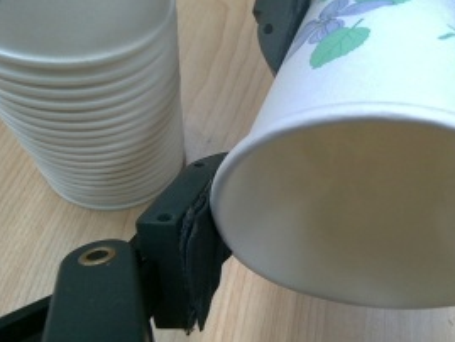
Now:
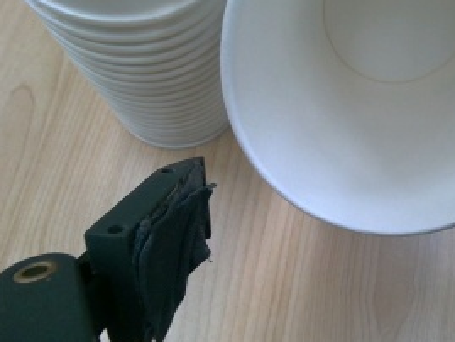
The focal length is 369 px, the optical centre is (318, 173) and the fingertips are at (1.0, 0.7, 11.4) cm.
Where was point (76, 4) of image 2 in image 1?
[0, 41]
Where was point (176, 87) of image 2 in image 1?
[109, 138]
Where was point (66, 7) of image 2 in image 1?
out of view
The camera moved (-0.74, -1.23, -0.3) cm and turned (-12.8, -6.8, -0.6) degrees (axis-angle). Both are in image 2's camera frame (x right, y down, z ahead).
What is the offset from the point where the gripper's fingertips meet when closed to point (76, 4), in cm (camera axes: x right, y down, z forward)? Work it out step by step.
Match in image 1: (0, 41)
Lens distortion: small
With the camera's turn undone = (0, 41) rotated by (12.8, 6.8, 0.6) degrees = (43, -47)
Shift in y = -47 - 4 = -51 px
Pixels from centre = -47 - 173 = -220 px
Depth = (focal length · move down - pixels from centre · move ahead) / shift = (369 · (-1.23) - (-220) · (-0.3)) / (-51) = (-453.87 - 66) / (-51) = -519.87 / (-51) = 10.2 cm
Right of the camera = (x - centre x) · depth / focal length = (76 - 318) · 10.2 / 369 = -6.7 cm
Down from the camera = (y - centre y) · depth / focal length = (4 - 173) · 10.2 / 369 = -4.7 cm
From the fingertips = (right, down, depth) - fingertips = (-6.7, -4.7, 10.2) - (1.0, 0.7, 11.4) = (-7.7, -5.4, -1.2) cm
Would closing now pinch that exact spot? no
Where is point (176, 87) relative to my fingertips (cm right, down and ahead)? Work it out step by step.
Match in image 1: (109, 138)
Lens distortion: small
With the camera's turn undone = (109, 138) rotated by (12.8, 6.8, 0.6) degrees = (156, 54)
Shift in y = 54 - 87 = -33 px
Pixels from centre = 54 - 173 = -119 px
Depth = (focal length · move down - pixels from centre · move ahead) / shift = (369 · (-1.23) - (-119) · (-0.3)) / (-33) = (-453.87 - 35.7) / (-33) = -489.57 / (-33) = 14.8 cm
Right of the camera = (x - centre x) · depth / focal length = (176 - 318) · 14.8 / 369 = -5.7 cm
Down from the camera = (y - centre y) · depth / focal length = (87 - 173) · 14.8 / 369 = -3.4 cm
From the fingertips = (right, down, depth) - fingertips = (-5.7, -3.4, 14.8) - (1.0, 0.7, 11.4) = (-6.7, -4.1, 3.4) cm
Would closing now pinch that exact spot? no
